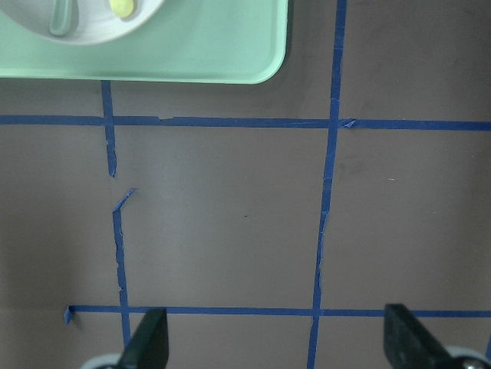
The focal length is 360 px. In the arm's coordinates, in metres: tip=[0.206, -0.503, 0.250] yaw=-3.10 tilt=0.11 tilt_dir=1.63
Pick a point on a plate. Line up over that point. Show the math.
Plate: pixel (96, 24)
Where the gripper would land: (258, 188)
Offset right in the picture ≈ -0.159 m
Offset up in the picture ≈ 0.175 m
Picture right, in the arm's axes = (cos(yaw), sin(yaw)) = (cos(-3.10), sin(-3.10)) = (-0.999, -0.042)
Picture up, in the arm's axes = (-sin(yaw), cos(yaw)) = (0.042, -0.999)
Move = offset right × picture right + offset up × picture up = -0.159 × (-0.999, -0.042) + 0.175 × (0.042, -0.999) = (0.166, -0.168) m
New position = tip + move = (0.206, -0.503) + (0.166, -0.168) = (0.372, -0.671) m
Length of the move = √(0.166² + (-0.168)²) = 0.236 m
Lined up before the move (within 0.02 m)? 0.236 ≥ 0.02, so no
